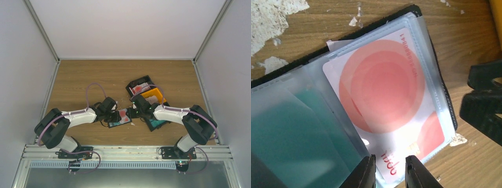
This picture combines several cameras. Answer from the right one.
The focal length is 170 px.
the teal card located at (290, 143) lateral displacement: 4.6 cm left
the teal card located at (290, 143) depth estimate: 7.7 cm
